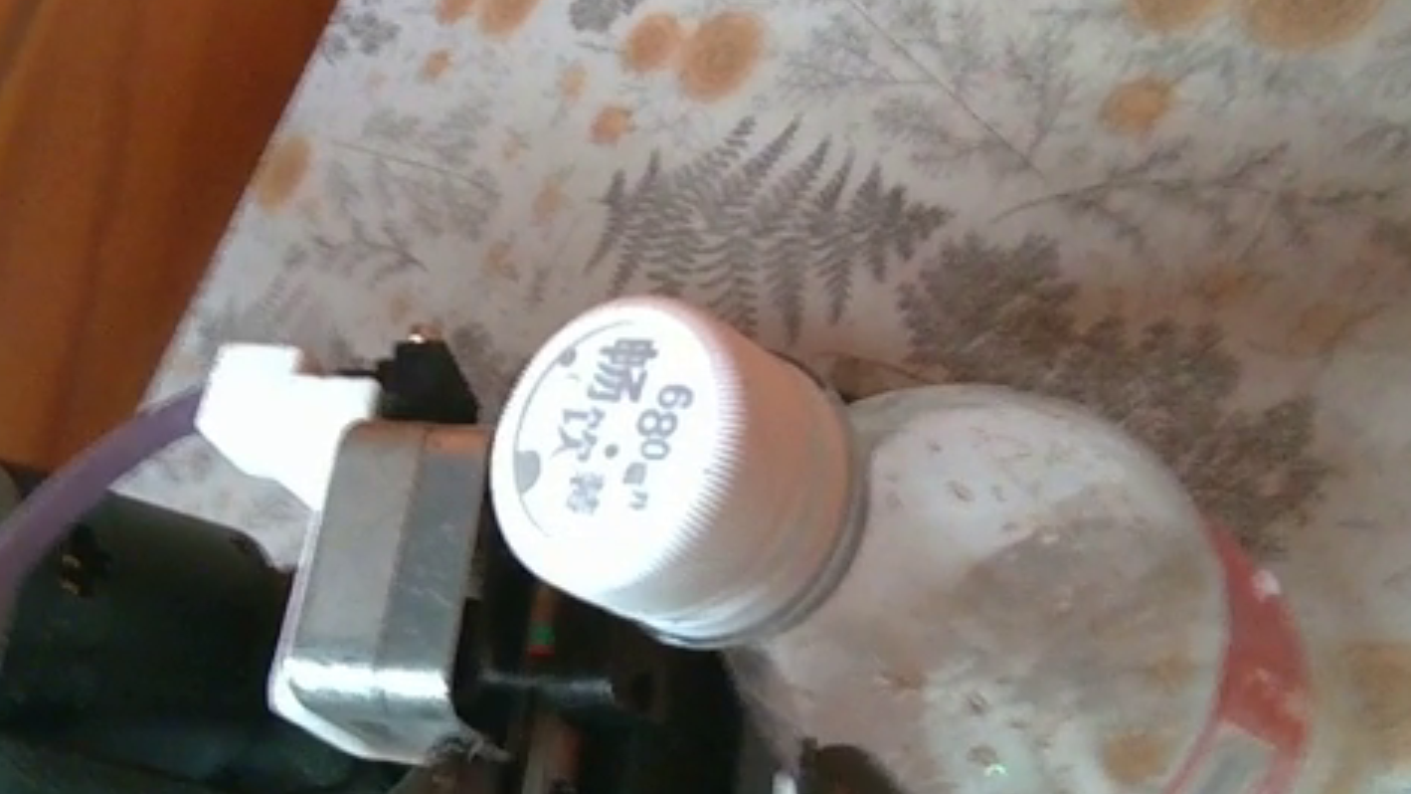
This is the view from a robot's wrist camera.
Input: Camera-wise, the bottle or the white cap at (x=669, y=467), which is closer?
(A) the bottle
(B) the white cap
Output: (B)
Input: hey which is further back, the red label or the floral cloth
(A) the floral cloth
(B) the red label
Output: (A)
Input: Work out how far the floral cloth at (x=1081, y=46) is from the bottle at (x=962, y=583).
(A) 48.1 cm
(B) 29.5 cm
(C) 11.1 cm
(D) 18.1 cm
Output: (B)
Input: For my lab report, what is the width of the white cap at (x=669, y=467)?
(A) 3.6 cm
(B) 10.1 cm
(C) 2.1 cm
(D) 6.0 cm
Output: (A)
